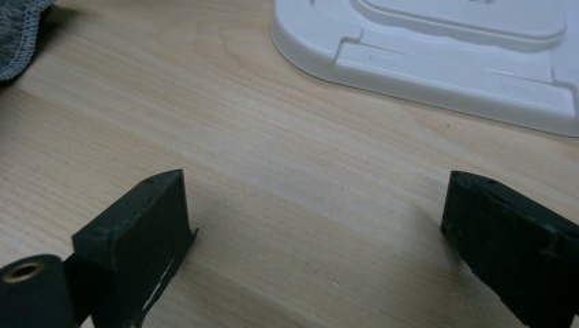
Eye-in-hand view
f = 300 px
* **the white lid at 437,53 distance from viewpoint:** 13.1 cm
* **deeper object, the point at 499,284 vs the point at 570,116:** the point at 570,116
* **range to the point at 474,196:** 7.4 cm
* **the point at 62,242 z distance from camera:** 9.8 cm
